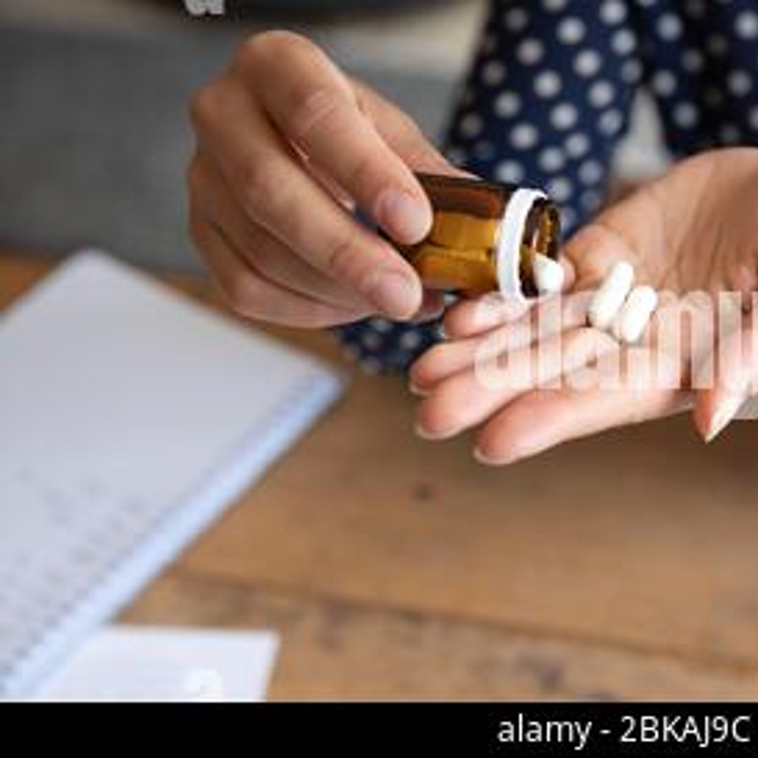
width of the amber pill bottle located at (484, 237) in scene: 4.1 centimeters
